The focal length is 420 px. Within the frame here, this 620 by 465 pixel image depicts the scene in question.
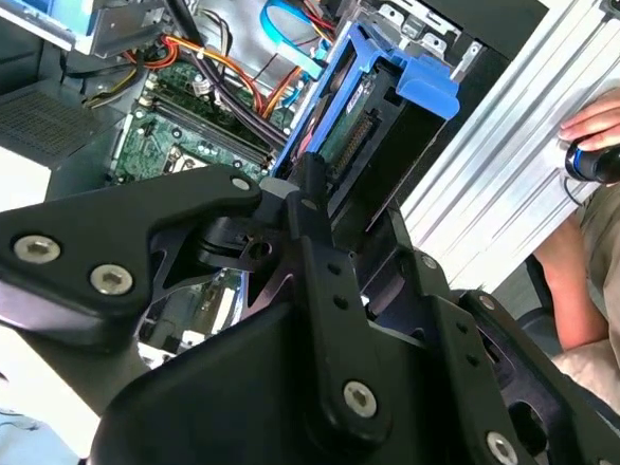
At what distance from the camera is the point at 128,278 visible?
70 millimetres

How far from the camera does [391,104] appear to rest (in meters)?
0.131

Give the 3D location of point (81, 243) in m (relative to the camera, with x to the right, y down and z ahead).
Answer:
(-0.039, 0.002, 0.072)

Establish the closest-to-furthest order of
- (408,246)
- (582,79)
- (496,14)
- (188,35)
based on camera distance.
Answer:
(408,246) < (496,14) < (188,35) < (582,79)

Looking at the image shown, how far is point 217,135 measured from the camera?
1.460 ft

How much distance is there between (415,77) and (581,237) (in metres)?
0.639

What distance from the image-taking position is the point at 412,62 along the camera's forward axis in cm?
12.7

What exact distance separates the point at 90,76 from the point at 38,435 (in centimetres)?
228.2

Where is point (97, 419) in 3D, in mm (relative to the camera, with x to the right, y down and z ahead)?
(-31, 27, 61)

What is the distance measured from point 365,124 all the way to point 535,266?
93.8cm

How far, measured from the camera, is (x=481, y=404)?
0.076 m

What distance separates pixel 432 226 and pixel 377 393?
494 mm

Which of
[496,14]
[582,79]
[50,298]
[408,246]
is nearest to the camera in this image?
[50,298]

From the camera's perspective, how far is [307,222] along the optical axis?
107 millimetres

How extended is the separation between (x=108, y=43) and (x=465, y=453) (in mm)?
346

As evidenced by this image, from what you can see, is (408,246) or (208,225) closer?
(208,225)

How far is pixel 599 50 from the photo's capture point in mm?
420

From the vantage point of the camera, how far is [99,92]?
1.438 feet

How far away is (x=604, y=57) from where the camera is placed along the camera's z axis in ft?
1.387

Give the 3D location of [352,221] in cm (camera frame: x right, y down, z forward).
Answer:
(1.5, -0.4, 14.5)

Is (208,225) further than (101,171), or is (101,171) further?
(101,171)

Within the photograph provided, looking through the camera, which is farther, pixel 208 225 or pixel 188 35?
pixel 188 35

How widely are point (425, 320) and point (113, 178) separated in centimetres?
48.4
